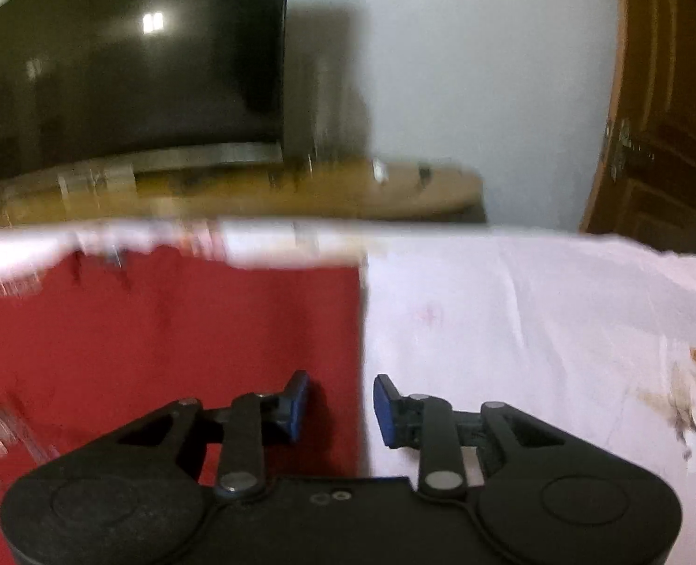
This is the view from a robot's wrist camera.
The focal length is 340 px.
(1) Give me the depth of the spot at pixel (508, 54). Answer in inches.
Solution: 30.6in.
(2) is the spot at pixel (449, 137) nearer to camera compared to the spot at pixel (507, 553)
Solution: No.
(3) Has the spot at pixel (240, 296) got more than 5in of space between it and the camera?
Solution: Yes.
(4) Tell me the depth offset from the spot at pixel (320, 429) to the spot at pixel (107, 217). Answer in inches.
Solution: 17.8in.
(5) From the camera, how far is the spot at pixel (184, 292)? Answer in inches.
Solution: 8.8in.
